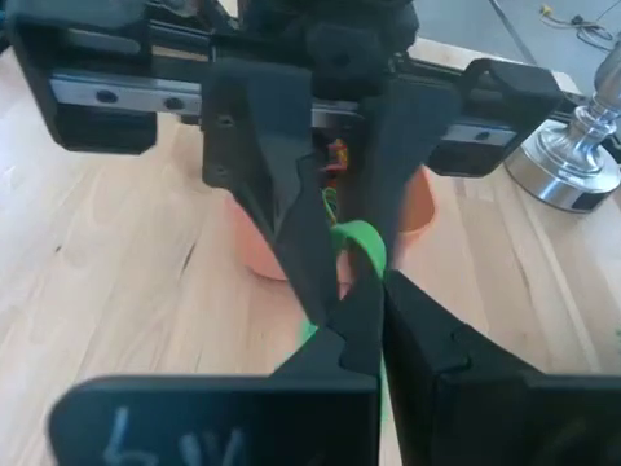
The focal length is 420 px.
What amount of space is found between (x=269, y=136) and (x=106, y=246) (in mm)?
234

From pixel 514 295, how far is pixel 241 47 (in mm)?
315

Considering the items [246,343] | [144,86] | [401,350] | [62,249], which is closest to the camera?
[401,350]

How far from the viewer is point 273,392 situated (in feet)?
0.115

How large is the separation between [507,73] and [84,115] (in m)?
0.151

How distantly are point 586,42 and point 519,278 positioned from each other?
12.252 feet

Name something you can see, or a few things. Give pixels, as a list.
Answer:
- green rubber band [360, 240]

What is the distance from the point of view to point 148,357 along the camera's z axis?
267 mm

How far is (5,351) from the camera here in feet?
0.835

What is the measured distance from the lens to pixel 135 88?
0.139m

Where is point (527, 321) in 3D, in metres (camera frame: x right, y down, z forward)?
(0.180, 0.073, 0.338)

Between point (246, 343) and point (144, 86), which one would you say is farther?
point (246, 343)

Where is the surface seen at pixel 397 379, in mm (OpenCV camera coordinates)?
(17, 29, 81)

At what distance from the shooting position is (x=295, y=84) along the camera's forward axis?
122 millimetres

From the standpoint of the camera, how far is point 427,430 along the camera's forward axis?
6.4 centimetres

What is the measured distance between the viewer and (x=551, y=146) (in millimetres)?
449

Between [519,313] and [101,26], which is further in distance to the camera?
[519,313]

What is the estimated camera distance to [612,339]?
1.125 ft
